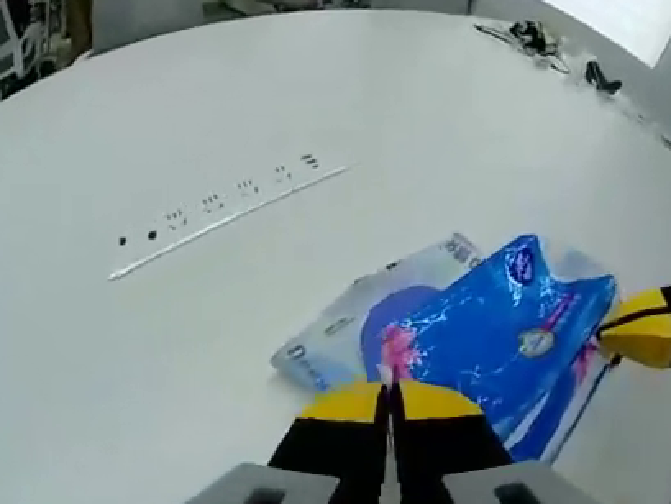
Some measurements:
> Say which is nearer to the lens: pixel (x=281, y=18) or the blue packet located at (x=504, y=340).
The blue packet located at (x=504, y=340)
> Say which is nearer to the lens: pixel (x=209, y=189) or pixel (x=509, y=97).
Pixel (x=209, y=189)
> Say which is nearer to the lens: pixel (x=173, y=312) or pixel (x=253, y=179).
Pixel (x=173, y=312)
